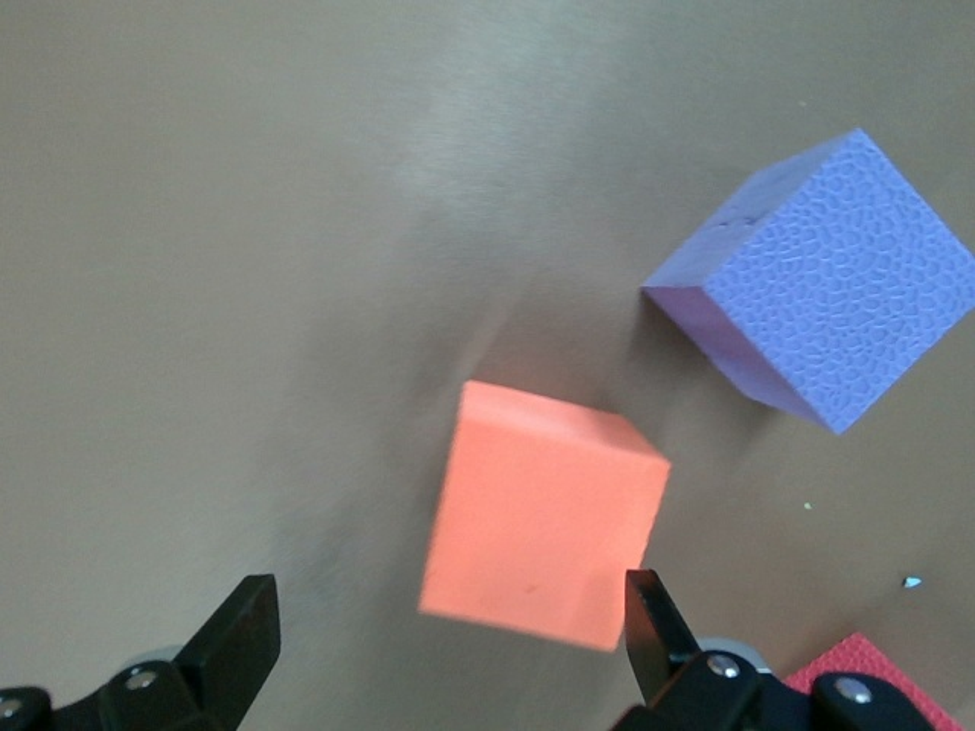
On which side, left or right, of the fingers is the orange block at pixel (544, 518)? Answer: Pretty sure it's right.
